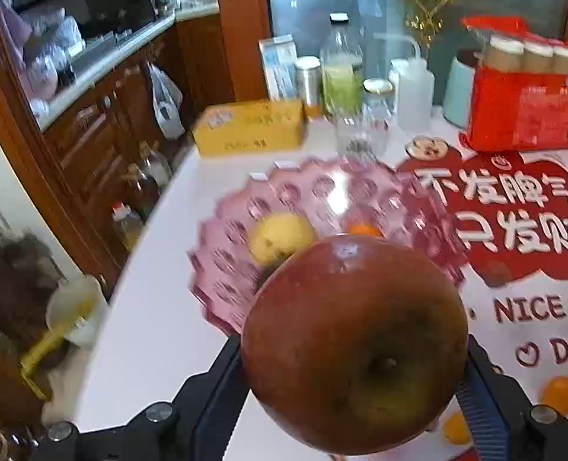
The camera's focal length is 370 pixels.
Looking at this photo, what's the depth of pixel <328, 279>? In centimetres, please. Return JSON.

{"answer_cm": 8.5}

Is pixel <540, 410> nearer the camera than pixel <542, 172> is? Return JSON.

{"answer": true}

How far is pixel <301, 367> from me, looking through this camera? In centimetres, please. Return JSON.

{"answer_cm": 7.8}

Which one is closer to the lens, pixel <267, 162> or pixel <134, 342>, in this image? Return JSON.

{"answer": "pixel <134, 342>"}

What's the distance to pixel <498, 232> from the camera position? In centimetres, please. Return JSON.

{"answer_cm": 41.6}

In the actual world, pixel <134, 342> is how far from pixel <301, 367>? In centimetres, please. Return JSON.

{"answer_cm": 37.2}

